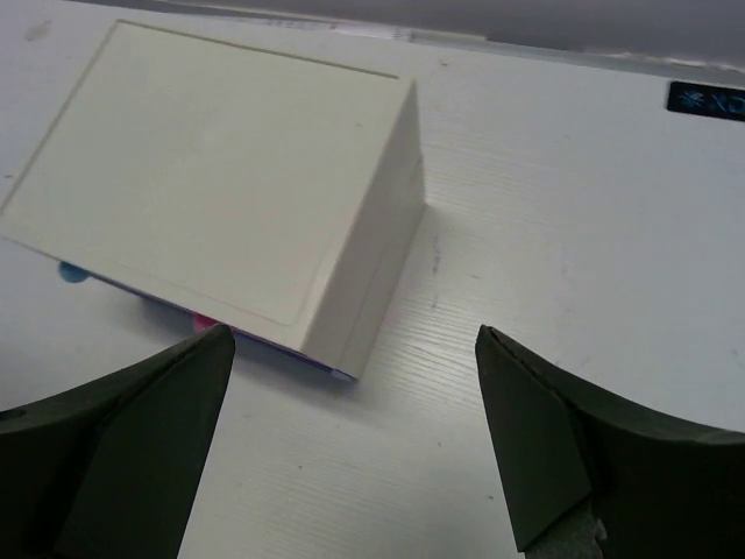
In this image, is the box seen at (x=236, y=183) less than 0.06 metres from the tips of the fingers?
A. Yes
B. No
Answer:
B
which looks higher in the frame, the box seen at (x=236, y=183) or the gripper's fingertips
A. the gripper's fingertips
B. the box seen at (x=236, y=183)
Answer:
B
